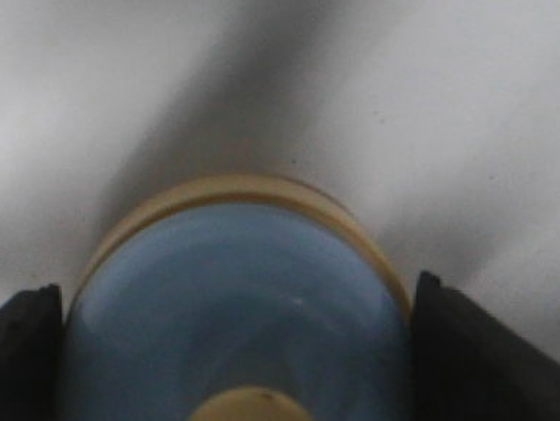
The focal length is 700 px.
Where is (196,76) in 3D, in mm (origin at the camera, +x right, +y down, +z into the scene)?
(-16, -25, 130)

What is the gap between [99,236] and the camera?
0.133m

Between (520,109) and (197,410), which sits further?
(520,109)

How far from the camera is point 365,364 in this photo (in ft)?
0.338

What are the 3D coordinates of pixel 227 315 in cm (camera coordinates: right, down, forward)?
(-0.7, 1.4, 9.8)

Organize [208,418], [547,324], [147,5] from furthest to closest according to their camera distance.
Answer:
[547,324] > [147,5] > [208,418]

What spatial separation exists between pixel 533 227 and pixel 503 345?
0.189 ft

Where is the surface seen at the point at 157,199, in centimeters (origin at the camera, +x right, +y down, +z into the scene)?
(-2.2, -0.2, 12.3)

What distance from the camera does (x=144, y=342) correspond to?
9.8 centimetres

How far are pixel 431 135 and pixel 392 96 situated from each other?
0.011 meters

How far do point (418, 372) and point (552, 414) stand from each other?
3.4 cm

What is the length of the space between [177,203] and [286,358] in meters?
0.033

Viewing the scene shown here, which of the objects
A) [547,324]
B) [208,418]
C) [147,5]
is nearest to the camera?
[208,418]

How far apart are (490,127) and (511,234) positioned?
0.074 feet

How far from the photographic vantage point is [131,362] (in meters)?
0.099

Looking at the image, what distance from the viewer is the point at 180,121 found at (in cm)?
13.2

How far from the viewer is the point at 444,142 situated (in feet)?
0.461

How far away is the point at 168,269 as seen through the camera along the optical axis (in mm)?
100

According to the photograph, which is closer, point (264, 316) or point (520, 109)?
point (264, 316)

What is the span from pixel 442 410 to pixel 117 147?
72 mm

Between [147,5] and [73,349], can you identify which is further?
[147,5]

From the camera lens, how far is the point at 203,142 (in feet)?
0.436

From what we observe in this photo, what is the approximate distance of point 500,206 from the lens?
0.475 feet
